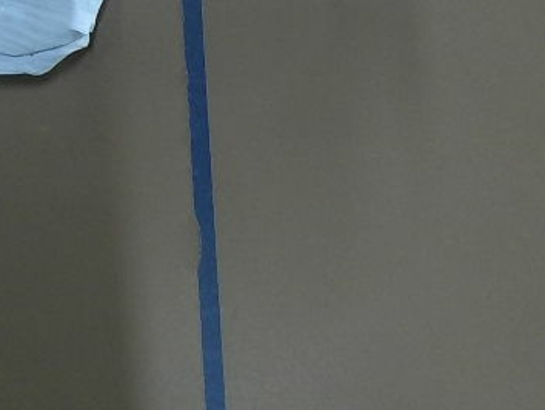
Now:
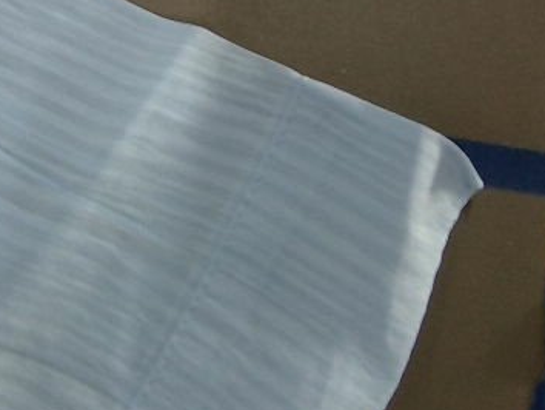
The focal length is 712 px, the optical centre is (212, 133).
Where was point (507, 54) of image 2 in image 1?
out of view
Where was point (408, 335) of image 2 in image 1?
out of view
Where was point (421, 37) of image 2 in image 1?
out of view
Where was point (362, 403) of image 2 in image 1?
out of view
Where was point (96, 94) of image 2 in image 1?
out of view
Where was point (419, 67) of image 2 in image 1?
out of view
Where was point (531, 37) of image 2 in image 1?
out of view
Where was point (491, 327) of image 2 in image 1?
out of view
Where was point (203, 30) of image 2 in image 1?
out of view
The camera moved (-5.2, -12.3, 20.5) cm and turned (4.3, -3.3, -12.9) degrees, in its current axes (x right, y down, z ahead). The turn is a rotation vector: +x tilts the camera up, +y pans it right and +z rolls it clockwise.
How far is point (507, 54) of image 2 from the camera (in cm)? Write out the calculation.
In image 1: out of view, so can't triangulate
Depth ~ 16.9 cm
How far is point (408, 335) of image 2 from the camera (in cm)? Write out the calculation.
In image 1: out of view, so can't triangulate
Depth ~ 16.5 cm
